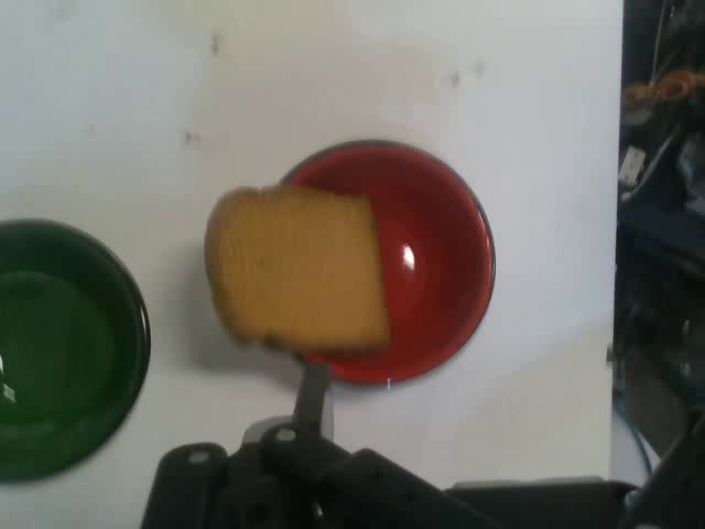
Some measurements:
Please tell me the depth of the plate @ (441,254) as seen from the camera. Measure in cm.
around 47.2 cm

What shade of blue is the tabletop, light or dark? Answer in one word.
White

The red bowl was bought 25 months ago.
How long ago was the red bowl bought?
The red bowl was bought 25 months ago.

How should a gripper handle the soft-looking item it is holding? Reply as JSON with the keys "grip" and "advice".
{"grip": "gentle", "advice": "Hold it lightly by the edge so it isn't crushed, and lower it slowly before letting go."}

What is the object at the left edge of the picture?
It is a green bowl that is partly cut off by the edge of the picture.

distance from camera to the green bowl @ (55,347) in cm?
around 44.8 cm

